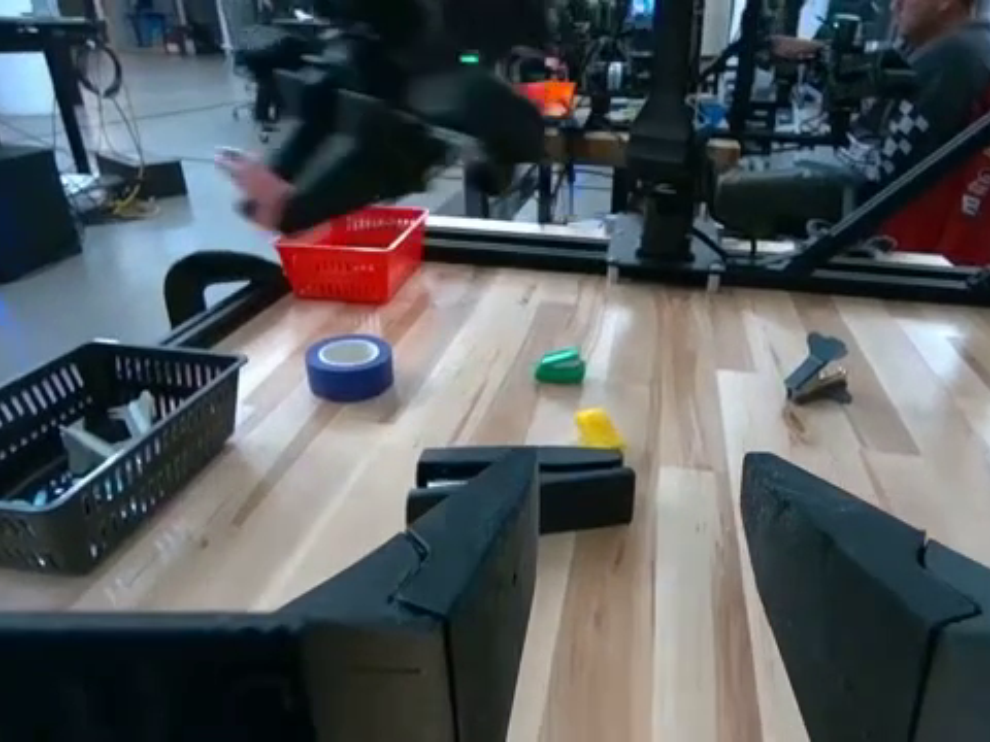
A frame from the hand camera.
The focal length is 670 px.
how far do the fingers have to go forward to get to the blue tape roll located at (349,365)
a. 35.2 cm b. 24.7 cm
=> a
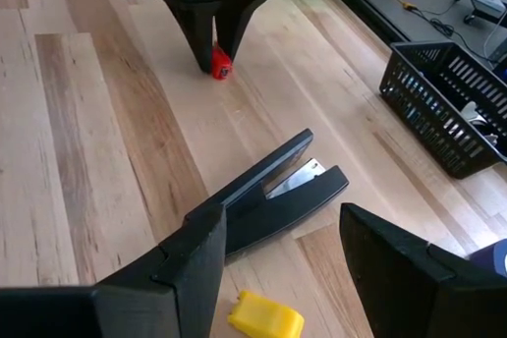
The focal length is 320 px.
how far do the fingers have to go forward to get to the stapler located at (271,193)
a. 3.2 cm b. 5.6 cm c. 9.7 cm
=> c
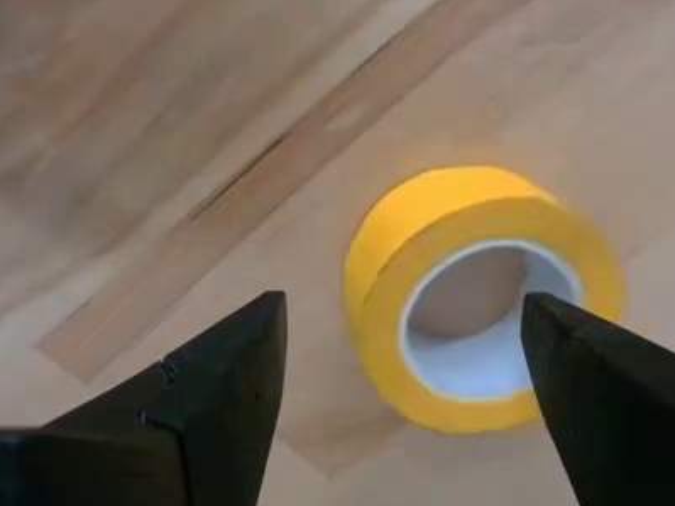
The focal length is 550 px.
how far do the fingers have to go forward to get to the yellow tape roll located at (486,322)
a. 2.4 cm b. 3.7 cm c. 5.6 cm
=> b
